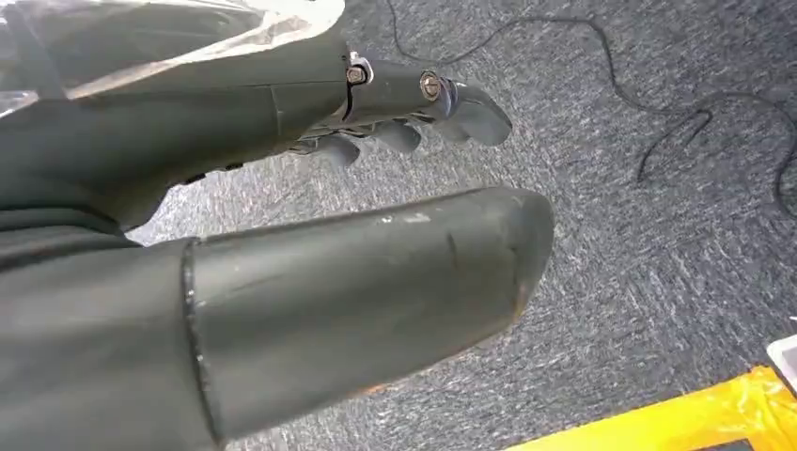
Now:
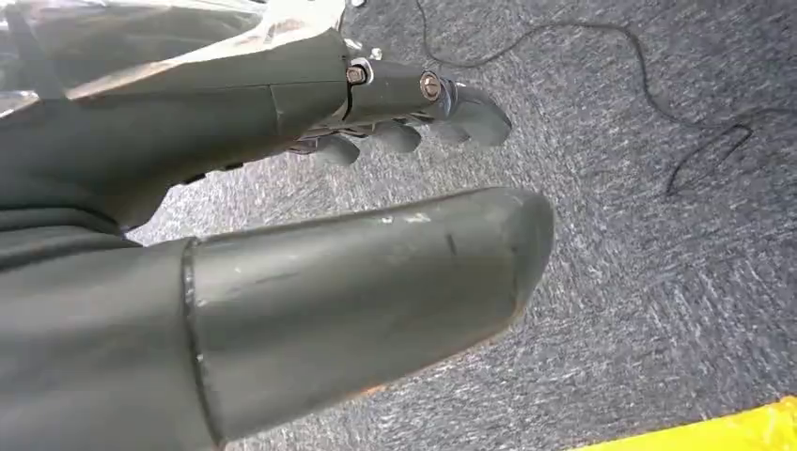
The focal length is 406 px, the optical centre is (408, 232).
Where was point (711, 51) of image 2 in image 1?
[672, 39]
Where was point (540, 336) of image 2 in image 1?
[526, 325]
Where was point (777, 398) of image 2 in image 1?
[748, 369]
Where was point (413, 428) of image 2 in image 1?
[408, 422]
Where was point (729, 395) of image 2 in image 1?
[705, 368]
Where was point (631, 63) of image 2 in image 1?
[598, 54]
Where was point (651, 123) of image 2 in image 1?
[620, 112]
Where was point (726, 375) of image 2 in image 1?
[702, 350]
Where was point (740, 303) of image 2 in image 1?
[710, 281]
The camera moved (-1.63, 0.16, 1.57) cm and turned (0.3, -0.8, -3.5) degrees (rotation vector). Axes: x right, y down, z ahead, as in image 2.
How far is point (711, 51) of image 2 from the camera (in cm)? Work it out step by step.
In image 1: (672, 39)
Lens distortion: small
With the camera's turn undone = (672, 39) rotated by (-0.3, 0.8, 3.5) degrees = (691, 57)
Shift in x = 691 - 711 = -20 px
Pixels from centre = 691 - 408 = 283 px
Depth = (focal length · move right - pixels from centre · move ahead) / shift = (406 · (-1.63) - 283 · 1.57) / (-20) = (-661.78 - 444.31) / (-20) = -1106.09 / (-20) = 55.3 cm
